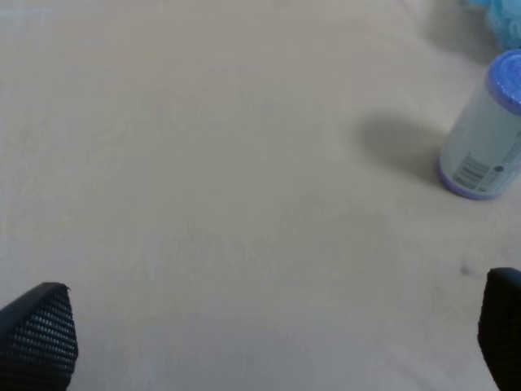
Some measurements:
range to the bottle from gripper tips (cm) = 32.1
